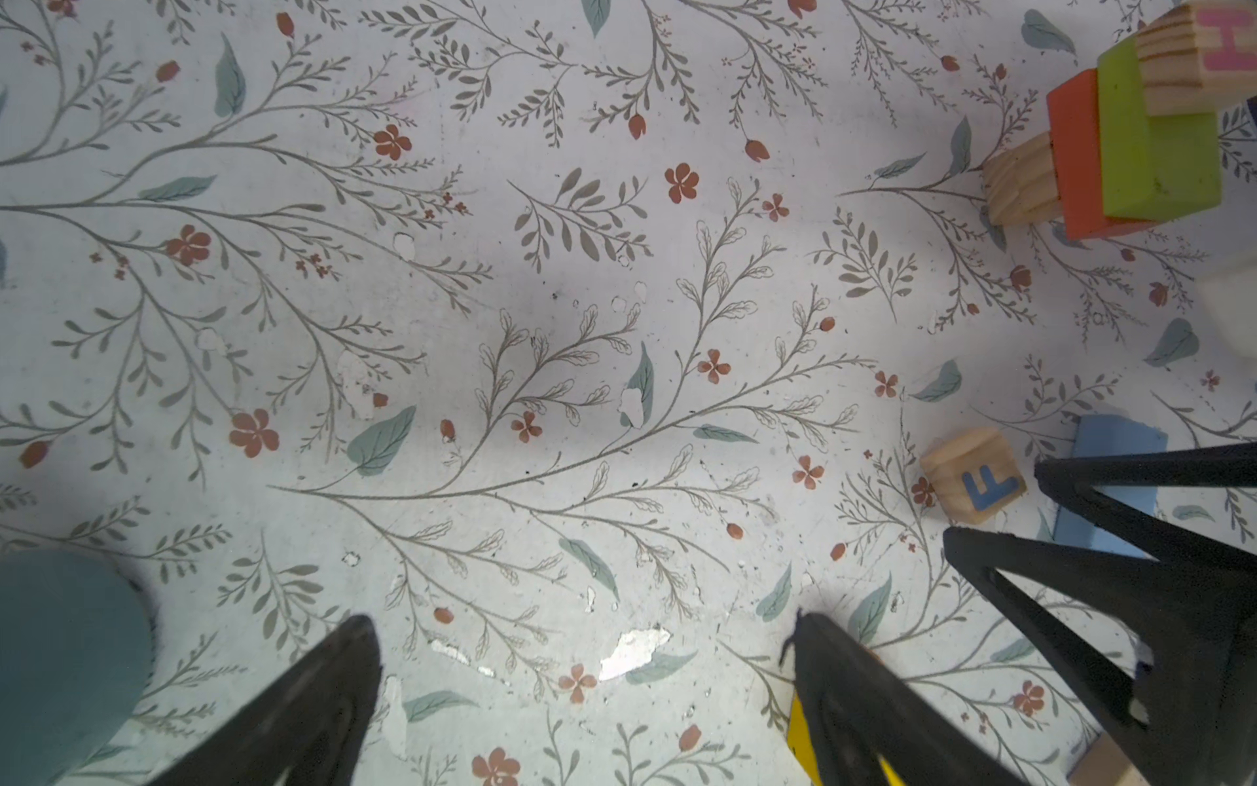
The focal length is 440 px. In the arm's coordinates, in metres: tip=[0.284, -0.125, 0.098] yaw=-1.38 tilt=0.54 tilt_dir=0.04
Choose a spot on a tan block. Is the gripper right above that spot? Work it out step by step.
Tan block: pixel (971, 467)
Spot straight below the gripper: (569, 530)
Error right in the image ≈ 0.177 m
Error up in the image ≈ 0.023 m
Image right, in the arm's axes = (cos(yaw), sin(yaw)) = (cos(-1.38), sin(-1.38)) = (0.190, -0.982)
Image up, in the arm's axes = (-sin(yaw), cos(yaw)) = (0.982, 0.190)
Move = error right · image right + error up · image up = 0.177 · (0.190, -0.982) + 0.023 · (0.982, 0.190) = (0.056, -0.169) m
Goal = tip + move = (0.284, -0.125) + (0.056, -0.169) = (0.340, -0.294) m
Length of the move = √(0.056² + (-0.169)²) = 0.178 m
Lined up (within 0.02 m)? 0.178 ≥ 0.02, so no
